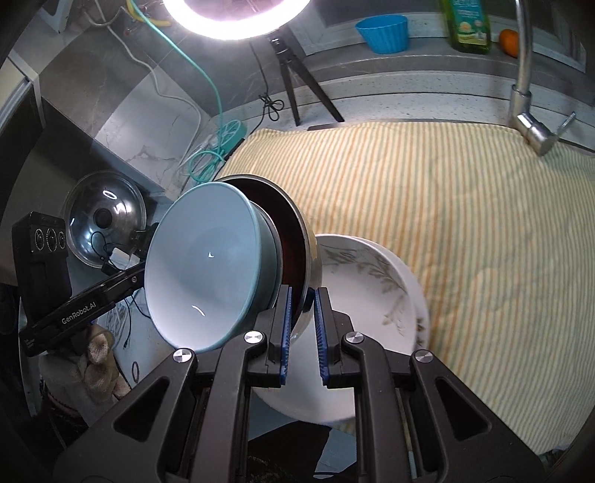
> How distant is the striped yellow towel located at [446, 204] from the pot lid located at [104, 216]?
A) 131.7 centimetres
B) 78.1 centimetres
B
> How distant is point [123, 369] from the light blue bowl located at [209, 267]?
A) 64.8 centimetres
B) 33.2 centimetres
A
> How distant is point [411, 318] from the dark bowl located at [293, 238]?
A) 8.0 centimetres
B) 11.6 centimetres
B
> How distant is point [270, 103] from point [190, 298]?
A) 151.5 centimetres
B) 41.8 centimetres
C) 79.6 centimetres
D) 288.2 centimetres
B
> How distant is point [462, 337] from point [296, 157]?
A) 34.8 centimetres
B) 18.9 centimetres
A
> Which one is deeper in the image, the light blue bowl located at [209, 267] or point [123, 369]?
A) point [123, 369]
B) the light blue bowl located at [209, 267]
A
